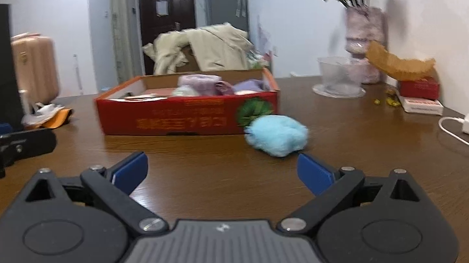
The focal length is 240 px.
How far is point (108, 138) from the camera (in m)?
0.403
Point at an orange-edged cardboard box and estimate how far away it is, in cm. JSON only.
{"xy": [204, 115], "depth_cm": 38.7}
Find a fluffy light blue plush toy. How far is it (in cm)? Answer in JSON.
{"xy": [280, 136], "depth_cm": 31.1}
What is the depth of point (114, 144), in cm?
37.9
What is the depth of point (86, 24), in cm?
247.5
